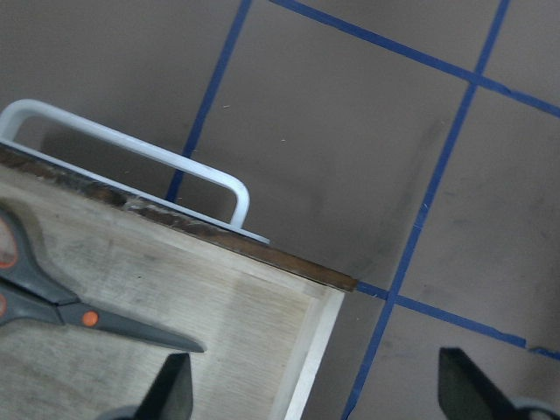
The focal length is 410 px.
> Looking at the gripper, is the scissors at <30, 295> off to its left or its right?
left
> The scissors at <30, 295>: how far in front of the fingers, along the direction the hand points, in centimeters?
11.1 centimeters
